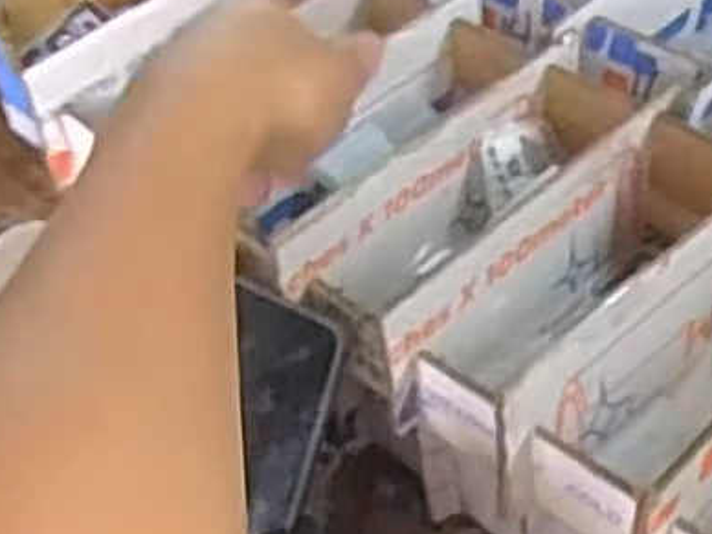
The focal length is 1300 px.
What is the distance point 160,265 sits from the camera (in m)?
0.338

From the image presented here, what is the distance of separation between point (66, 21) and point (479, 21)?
0.222m

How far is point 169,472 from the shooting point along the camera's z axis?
11.25 inches

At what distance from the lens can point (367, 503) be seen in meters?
0.644

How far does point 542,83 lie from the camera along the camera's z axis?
585 mm

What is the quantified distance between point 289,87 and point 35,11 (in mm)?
314

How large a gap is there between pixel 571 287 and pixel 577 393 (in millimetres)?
98

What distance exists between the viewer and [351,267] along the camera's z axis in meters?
0.549

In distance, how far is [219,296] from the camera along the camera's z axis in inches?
14.28

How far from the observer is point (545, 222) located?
532mm

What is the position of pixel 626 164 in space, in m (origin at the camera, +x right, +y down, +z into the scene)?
(0.115, -0.043, 0.551)

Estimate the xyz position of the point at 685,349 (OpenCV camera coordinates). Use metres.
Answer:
(0.136, 0.034, 0.527)

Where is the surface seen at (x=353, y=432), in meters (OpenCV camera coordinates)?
(-0.001, 0.080, 0.624)

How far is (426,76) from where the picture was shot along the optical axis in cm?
62.7

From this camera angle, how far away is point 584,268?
56.9cm

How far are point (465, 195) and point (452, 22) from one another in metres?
0.087
